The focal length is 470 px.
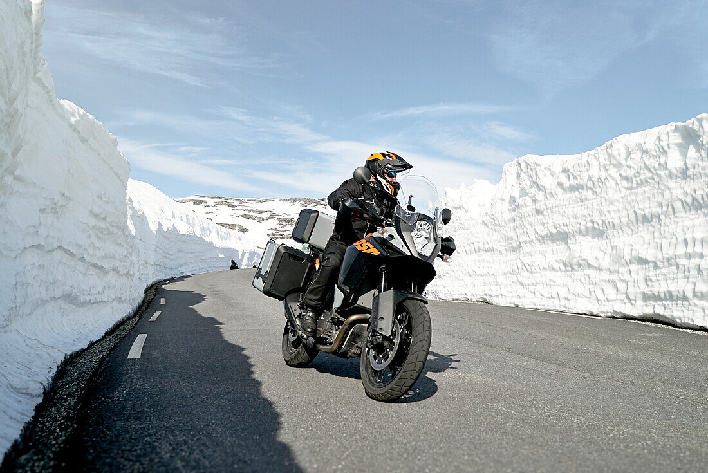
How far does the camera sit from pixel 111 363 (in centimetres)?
461

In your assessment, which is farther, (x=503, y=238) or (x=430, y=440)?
(x=503, y=238)

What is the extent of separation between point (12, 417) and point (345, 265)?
2424mm

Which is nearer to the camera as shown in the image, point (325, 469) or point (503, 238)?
point (325, 469)

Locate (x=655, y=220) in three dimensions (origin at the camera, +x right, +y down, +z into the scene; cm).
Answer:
(673, -36, 1041)

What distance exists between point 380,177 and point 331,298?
1.21 metres

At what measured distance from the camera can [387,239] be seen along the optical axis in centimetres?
358

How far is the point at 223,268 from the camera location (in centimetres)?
4216

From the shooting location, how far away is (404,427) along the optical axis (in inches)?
113

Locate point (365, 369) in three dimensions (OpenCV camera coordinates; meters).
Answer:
(0.09, 1.06, 3.69)

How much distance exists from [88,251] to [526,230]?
12.2m

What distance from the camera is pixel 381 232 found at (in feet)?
12.1

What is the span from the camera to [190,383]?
3.89 meters

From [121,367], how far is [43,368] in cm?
64

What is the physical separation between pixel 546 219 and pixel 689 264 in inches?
206

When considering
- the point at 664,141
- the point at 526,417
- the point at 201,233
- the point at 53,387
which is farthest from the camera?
the point at 201,233

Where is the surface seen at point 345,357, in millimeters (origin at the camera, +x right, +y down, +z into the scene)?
(-70, 1048, 4039)

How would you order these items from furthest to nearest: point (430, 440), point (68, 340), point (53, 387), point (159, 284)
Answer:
point (159, 284) > point (68, 340) > point (53, 387) > point (430, 440)

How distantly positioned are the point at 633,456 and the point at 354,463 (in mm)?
1486

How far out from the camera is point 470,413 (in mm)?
3203

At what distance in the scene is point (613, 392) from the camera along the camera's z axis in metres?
3.94

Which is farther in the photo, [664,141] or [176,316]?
[664,141]

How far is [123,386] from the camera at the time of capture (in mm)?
3748
